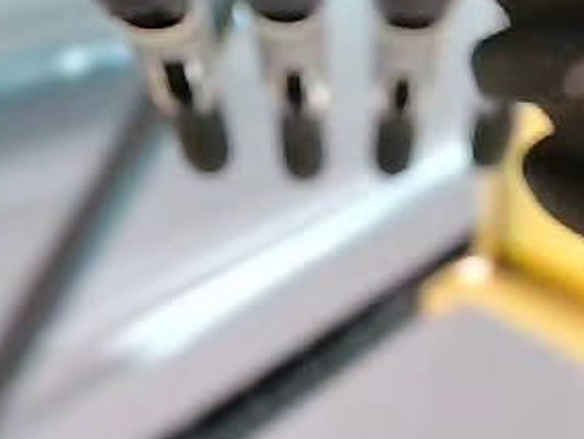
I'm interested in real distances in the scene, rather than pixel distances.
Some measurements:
Euclidean the spot at [503, 5]–the spot at [146, 17]: 6 centimeters.
Euclidean the spot at [193, 5]–the spot at [537, 89]: 7 centimeters.
depth of the spot at [537, 89]: 7 centimeters.
depth to the spot at [193, 5]: 11 centimeters.
the spot at [146, 17] depth: 11 centimeters.
